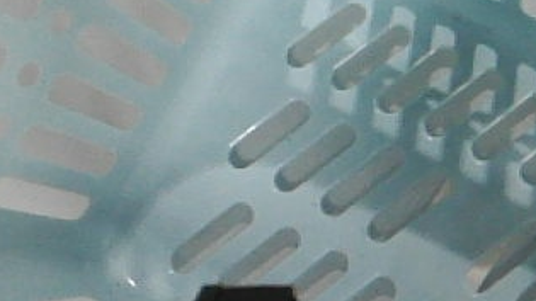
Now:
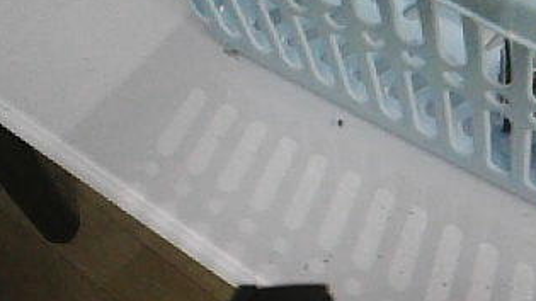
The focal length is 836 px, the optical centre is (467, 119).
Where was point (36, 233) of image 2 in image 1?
hidden
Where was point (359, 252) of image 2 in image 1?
out of view
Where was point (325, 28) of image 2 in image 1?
out of view
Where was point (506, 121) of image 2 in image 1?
out of view
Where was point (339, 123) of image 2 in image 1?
out of view
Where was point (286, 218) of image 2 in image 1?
out of view
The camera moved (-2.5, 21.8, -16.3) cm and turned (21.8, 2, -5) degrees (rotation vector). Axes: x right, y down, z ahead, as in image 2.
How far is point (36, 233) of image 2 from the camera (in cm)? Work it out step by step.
In image 1: hidden, so can't triangulate
Depth ≈ 127.8 cm
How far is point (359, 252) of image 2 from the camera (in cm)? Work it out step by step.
In image 1: out of view, so can't triangulate
Depth ≈ 38.8 cm
